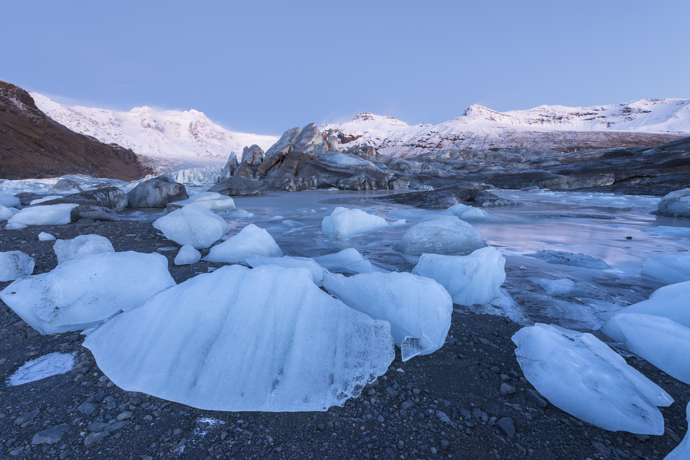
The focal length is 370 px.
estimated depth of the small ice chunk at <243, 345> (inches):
54
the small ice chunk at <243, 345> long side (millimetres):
1150
